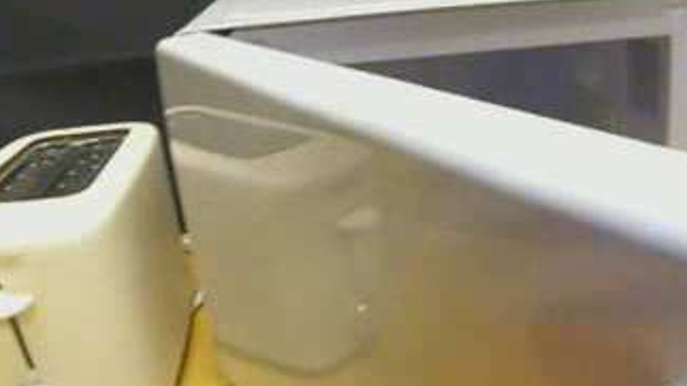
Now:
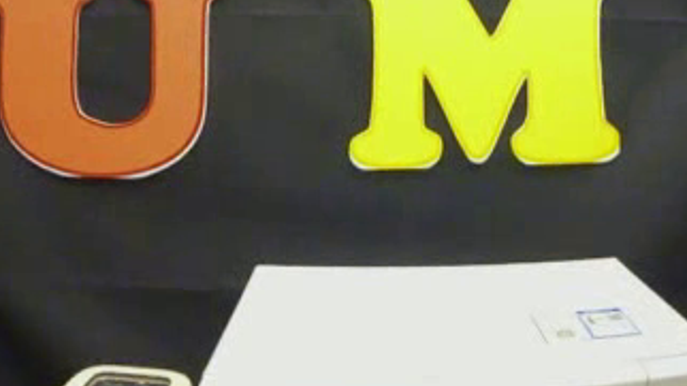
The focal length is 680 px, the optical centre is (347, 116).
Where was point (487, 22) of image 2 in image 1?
out of view
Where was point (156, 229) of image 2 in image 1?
out of view
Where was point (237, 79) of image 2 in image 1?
out of view
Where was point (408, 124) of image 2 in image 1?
out of view
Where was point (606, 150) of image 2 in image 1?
out of view
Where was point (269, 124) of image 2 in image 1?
out of view
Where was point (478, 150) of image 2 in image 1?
out of view
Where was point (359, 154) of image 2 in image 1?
out of view
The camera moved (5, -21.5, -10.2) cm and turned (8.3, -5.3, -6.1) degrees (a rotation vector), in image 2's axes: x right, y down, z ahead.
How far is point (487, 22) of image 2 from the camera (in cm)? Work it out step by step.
Same point in image 1: out of view, so can't triangulate
Depth by eye ≈ 80.0 cm
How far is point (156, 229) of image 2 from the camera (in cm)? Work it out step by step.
Same point in image 1: out of view, so can't triangulate
Depth by eye ≈ 76.6 cm
